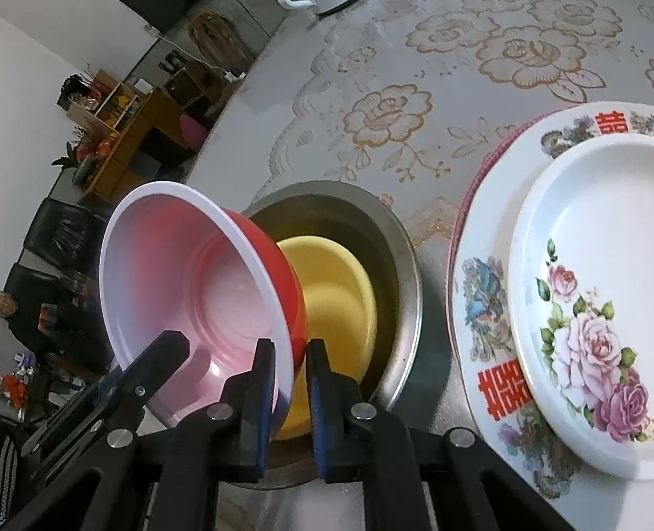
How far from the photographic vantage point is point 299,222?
0.202 m

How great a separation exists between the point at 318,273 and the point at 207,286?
6.4 centimetres

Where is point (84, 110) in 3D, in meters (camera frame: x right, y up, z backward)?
(-2.108, 1.400, -2.025)

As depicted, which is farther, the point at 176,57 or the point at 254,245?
the point at 176,57

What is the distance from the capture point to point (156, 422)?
0.255 metres

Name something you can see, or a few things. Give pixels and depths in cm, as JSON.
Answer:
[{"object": "yellow bowl", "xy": [337, 295], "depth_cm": 18.1}]

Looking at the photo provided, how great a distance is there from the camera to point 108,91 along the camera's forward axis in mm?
2255

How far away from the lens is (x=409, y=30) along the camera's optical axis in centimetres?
31.2

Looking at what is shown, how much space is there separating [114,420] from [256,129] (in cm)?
38.9

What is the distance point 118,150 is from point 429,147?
8.882 feet

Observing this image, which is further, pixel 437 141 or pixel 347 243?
pixel 437 141

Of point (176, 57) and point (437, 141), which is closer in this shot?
point (437, 141)

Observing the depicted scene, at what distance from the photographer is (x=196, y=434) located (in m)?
0.065

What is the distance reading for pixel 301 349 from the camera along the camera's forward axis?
0.105 meters

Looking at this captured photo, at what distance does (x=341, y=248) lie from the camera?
17.0cm

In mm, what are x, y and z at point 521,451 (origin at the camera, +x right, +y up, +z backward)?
(72, -65, -86)

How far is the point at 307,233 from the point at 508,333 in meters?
0.132

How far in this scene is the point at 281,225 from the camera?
0.685ft
